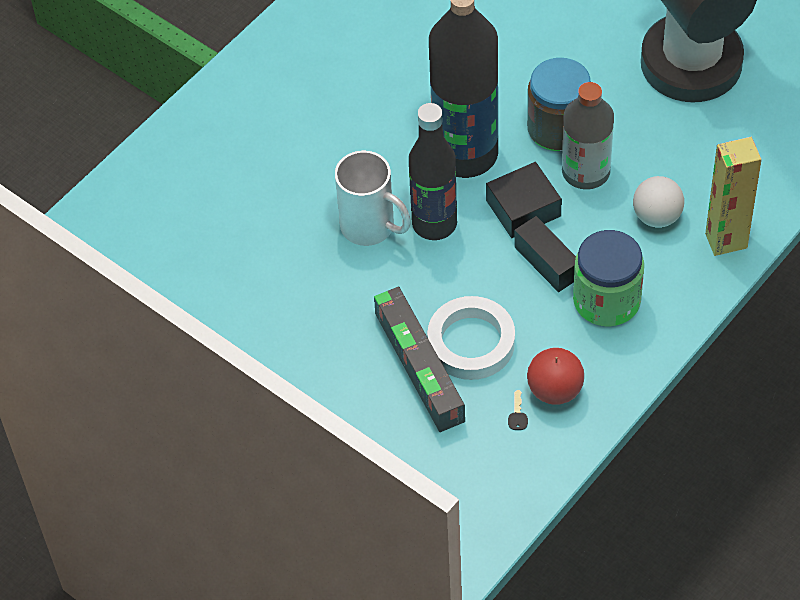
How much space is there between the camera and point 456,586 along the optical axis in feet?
8.20

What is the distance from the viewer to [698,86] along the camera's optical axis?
302.1cm

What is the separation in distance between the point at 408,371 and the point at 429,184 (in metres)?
0.24

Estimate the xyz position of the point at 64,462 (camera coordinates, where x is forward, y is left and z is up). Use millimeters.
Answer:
(3141, 471, -228)

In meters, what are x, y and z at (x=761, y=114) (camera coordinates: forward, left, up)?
(3.033, -0.490, 0.251)

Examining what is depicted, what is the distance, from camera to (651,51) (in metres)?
3.06

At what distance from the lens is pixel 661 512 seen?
369.3 cm

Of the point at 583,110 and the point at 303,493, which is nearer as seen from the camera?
the point at 303,493

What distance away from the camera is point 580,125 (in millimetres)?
2875

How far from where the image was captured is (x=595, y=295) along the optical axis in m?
2.80

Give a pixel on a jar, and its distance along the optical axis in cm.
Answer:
[608, 278], 277.1 cm

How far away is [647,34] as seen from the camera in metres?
3.07

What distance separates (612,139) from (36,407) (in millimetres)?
859

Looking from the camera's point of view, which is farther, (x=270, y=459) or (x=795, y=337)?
(x=795, y=337)

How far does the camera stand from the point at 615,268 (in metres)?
2.78

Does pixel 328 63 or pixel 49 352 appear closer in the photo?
pixel 49 352

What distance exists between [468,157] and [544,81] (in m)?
0.14

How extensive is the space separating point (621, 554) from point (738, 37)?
0.98m
